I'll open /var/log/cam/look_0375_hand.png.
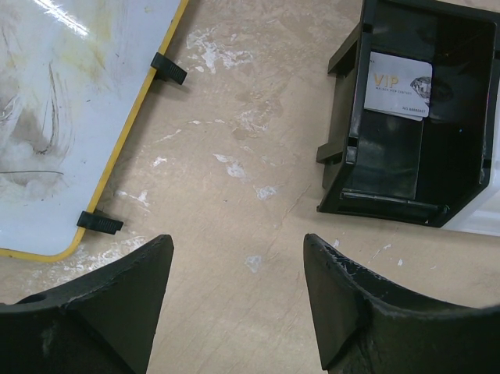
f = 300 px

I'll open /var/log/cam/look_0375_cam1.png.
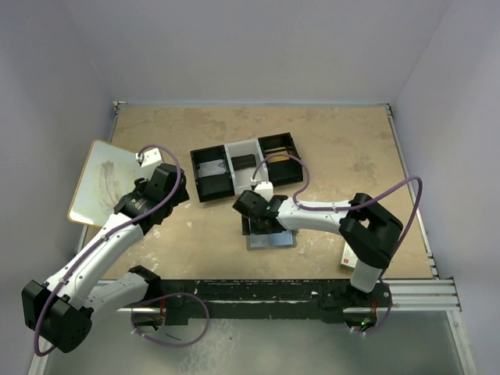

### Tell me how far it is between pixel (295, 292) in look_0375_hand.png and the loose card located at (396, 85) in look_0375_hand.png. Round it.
I get 0.23 m.

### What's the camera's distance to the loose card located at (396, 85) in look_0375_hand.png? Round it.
Somewhere near 0.31 m.

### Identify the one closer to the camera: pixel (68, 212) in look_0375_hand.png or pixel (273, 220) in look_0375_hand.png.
That's pixel (68, 212) in look_0375_hand.png.

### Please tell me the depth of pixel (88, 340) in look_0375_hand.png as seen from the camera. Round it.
The depth is 0.07 m.

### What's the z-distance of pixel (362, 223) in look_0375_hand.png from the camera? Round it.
0.31 m or so.

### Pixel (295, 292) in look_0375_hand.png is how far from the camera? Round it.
That's 0.30 m.

